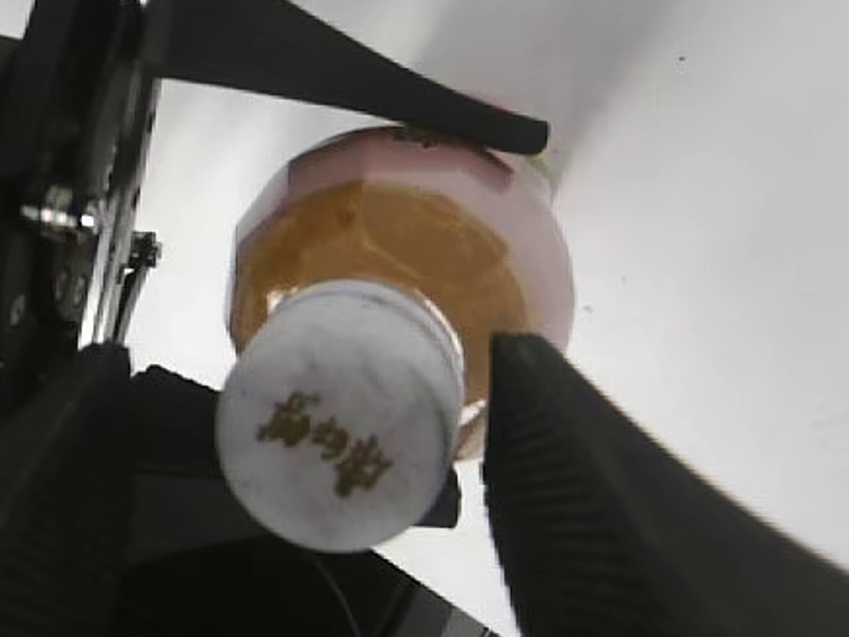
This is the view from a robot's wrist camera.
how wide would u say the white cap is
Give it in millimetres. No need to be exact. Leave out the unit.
29
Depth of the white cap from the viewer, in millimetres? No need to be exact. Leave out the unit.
115
